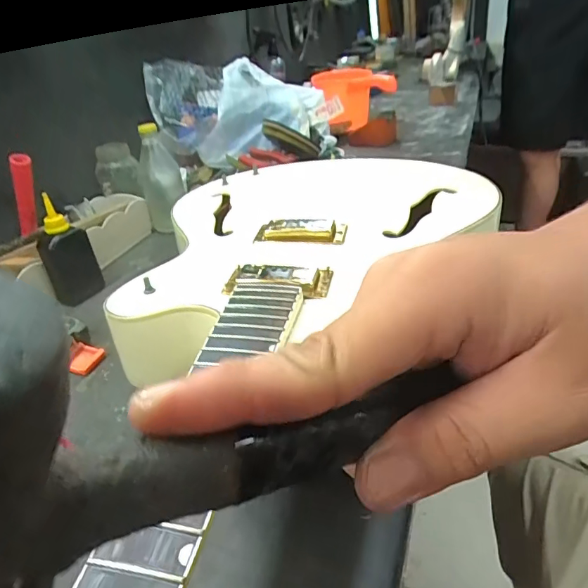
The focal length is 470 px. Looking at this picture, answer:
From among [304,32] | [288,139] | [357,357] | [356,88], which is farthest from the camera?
[304,32]

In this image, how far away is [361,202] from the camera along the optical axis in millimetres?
789

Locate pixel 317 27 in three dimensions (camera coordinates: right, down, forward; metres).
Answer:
(0.082, -0.923, 1.634)

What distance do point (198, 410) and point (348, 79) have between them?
1.26m

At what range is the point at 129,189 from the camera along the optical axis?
0.81m

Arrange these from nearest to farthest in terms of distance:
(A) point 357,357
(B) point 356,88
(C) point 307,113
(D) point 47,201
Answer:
(A) point 357,357 < (D) point 47,201 < (C) point 307,113 < (B) point 356,88

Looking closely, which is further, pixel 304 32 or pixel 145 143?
pixel 304 32

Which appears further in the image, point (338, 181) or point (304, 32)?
point (304, 32)

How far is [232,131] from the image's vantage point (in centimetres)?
95.6

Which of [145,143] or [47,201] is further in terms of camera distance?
[145,143]

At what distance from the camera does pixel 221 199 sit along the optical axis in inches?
24.49

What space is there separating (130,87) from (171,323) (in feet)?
2.34

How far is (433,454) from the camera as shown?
131 millimetres

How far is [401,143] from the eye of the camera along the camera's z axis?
3.488 feet

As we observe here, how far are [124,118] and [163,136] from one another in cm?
9.2

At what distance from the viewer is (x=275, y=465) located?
121 millimetres

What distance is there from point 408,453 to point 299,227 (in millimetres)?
366

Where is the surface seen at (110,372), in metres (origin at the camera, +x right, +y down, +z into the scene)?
(-0.196, 0.084, 0.504)

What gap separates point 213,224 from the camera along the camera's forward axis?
55.1cm

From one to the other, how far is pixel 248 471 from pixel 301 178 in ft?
2.23

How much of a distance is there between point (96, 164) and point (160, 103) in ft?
0.74

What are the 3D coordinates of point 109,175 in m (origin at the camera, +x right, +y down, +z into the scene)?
(-0.310, -0.199, 0.794)

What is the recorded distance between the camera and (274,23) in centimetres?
117.6
